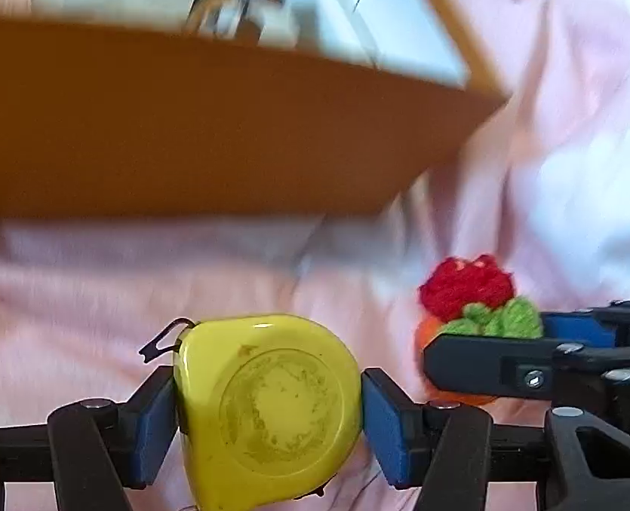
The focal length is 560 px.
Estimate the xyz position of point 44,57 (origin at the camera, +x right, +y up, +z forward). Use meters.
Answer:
(-0.078, 0.058, 0.144)

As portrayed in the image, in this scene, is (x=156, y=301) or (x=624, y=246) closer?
(x=156, y=301)

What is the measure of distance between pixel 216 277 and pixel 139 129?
0.277 ft

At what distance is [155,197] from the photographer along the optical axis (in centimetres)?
23.6

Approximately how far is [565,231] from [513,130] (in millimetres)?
67

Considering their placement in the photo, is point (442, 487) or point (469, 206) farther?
point (469, 206)

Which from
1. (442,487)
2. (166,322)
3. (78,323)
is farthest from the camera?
(166,322)

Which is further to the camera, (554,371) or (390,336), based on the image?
(390,336)

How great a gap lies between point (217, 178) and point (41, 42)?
0.359 feet

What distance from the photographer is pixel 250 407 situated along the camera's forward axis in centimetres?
13.0

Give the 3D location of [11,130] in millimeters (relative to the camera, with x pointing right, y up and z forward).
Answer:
(-101, 42, 166)

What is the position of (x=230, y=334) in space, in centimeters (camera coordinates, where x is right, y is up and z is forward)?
(-2.0, -1.8, 13.0)

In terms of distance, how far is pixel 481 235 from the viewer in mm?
288

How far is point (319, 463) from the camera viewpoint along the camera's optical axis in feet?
0.43

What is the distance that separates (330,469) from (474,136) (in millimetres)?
218

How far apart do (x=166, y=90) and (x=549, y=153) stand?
0.731 ft

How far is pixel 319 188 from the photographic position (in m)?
0.28

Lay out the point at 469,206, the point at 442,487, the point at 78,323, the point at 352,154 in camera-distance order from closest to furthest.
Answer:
the point at 442,487
the point at 78,323
the point at 352,154
the point at 469,206

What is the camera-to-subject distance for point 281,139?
0.23m

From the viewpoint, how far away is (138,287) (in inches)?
8.96

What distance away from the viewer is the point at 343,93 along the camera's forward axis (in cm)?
21.2

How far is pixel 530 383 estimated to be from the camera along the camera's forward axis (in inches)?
6.25

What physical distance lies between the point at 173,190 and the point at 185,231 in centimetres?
2.8
